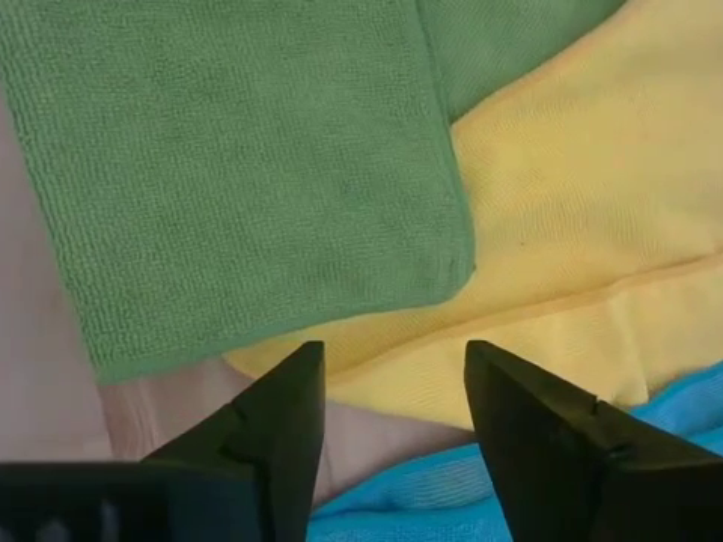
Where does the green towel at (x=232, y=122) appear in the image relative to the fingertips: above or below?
above
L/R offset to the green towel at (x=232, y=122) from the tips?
left 5.4 cm
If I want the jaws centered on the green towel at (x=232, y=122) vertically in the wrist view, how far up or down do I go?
up 4.4 cm
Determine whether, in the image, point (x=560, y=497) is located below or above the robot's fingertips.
below
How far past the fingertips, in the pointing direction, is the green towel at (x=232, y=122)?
around 9.1 cm
